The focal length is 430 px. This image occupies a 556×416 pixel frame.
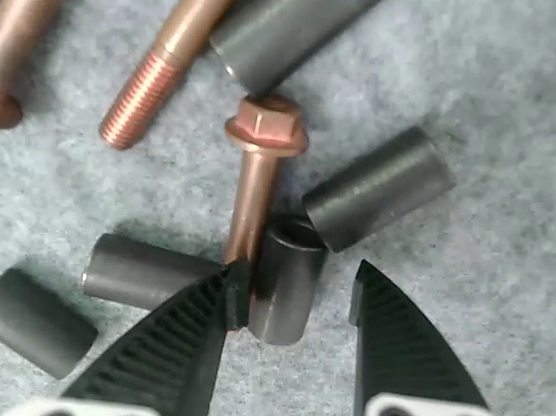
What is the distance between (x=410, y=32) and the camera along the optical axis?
0.102 meters

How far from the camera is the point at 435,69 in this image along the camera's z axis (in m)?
0.105

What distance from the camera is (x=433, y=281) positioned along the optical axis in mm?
133

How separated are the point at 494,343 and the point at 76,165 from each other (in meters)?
0.140

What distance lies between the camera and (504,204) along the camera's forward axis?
12.1cm

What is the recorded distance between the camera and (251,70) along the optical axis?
9.1cm

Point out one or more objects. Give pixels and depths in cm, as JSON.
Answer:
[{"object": "dark sleeve", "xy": [284, 284], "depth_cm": 11.6}, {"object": "copper bolt", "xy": [262, 187], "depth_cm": 10.8}]

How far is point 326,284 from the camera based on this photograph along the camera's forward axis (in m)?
0.135

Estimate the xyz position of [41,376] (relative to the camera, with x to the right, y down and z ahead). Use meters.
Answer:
(-0.084, 0.060, 0.155)

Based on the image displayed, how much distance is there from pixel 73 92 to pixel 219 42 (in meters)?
0.045

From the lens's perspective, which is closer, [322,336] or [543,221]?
[543,221]

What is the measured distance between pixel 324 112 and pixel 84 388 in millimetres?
81

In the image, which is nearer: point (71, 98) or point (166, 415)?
point (166, 415)

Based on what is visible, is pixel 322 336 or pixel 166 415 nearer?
pixel 166 415

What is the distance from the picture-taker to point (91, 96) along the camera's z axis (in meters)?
0.111

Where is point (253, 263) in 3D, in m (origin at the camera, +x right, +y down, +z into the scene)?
(-0.007, 0.015, 0.121)

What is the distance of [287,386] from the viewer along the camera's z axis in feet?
0.507
